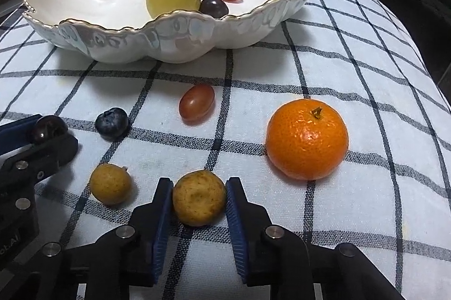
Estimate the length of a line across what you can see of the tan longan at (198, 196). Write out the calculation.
Physical size: about 2.6 cm
Endpoints: (195, 170), (203, 226)
Apparent size = sqrt((203 - 195)^2 + (226 - 170)^2) = 57 px
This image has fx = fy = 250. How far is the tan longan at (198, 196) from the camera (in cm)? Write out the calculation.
Depth = focal length * physical size / apparent size = 250 * 2.6 / 57 = 11.4 cm
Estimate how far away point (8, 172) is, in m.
0.093
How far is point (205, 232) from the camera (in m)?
0.115
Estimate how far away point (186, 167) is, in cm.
13.9
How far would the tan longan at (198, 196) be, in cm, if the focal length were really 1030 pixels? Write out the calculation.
Depth = focal length * physical size / apparent size = 1030 * 2.6 / 57 = 47.0 cm
